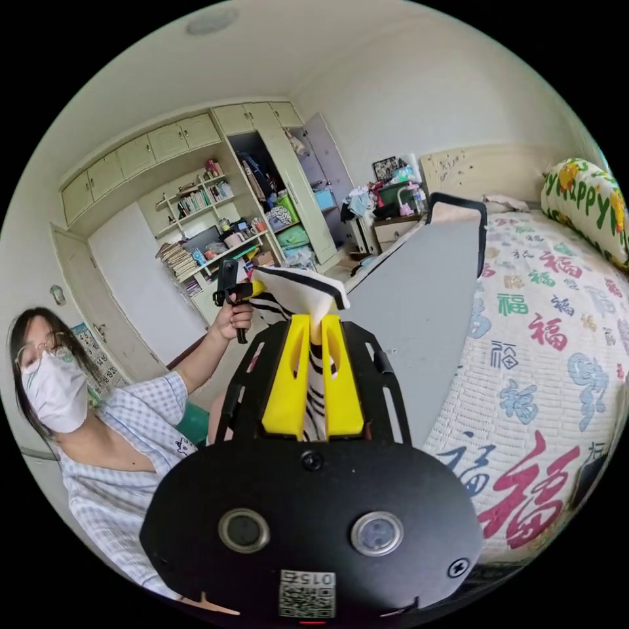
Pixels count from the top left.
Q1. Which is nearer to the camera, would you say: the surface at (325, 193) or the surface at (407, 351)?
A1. the surface at (407, 351)

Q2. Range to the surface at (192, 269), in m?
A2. Depth: 1.77 m.

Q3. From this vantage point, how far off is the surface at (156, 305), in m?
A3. 1.97 m from the camera.

